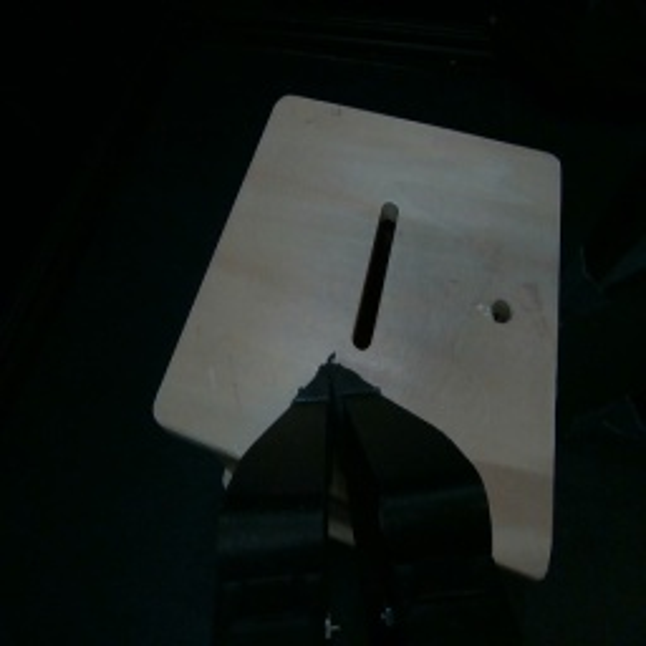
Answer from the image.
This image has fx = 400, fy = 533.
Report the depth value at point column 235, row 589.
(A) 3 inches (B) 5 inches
(A) 3 inches
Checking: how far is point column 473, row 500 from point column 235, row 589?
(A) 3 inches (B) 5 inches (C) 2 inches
(C) 2 inches
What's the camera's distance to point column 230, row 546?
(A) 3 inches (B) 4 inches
(A) 3 inches
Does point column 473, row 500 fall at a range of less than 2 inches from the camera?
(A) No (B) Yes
(A) No
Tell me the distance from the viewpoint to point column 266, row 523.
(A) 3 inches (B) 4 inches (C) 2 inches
(A) 3 inches
